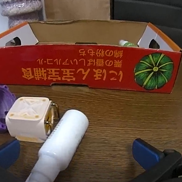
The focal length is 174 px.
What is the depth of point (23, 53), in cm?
24.5
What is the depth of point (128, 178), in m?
0.140
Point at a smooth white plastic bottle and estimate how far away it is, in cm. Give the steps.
Position in the image: (63, 139)
Endpoints: (44, 142), (71, 160)
Size in the image = √((71 - 44)² + (160 - 142)²) = 32 px
True size ≈ 2.8 cm
Distance from the camera = focal length × true size / size in the image = 174 × 2.8 / 32 = 15.2 cm
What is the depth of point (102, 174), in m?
0.146
